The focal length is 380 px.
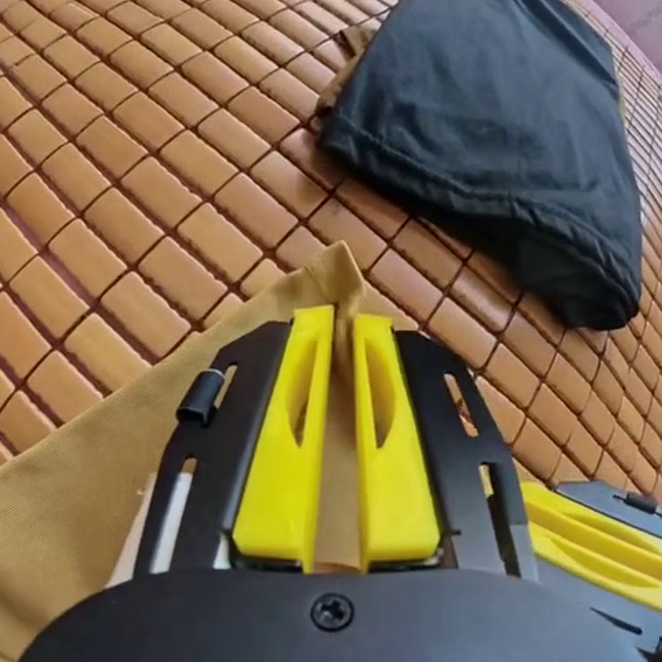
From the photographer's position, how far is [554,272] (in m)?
0.27

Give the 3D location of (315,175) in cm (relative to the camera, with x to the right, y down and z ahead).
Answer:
(-1.1, -10.7, 25.3)

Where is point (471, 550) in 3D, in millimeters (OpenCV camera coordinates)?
(25, 40, 60)

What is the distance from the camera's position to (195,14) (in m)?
0.25

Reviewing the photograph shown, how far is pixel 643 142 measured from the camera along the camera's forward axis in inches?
16.76

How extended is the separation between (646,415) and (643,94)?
23.54 inches

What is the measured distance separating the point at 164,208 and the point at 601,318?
34.9 centimetres

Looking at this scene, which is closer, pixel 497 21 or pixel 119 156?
pixel 119 156

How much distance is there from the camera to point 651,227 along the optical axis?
0.38 meters

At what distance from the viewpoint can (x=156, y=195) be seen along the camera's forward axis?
224mm

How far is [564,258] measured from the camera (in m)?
0.26

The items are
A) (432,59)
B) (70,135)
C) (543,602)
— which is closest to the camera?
(543,602)

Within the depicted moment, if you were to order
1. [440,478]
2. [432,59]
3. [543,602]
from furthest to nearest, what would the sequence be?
1. [432,59]
2. [440,478]
3. [543,602]

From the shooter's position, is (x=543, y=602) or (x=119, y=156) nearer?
(x=543, y=602)

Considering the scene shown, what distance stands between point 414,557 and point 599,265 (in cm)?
29.6

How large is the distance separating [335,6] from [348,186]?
222 millimetres

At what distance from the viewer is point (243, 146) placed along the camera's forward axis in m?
0.25

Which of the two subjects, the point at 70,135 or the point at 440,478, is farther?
the point at 70,135

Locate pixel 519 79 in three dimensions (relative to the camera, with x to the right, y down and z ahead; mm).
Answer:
(183, -244, 299)

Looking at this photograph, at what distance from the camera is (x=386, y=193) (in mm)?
264

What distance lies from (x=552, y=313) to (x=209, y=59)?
13.75 inches

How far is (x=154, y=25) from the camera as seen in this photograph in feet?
0.79

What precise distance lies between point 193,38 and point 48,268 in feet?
0.71
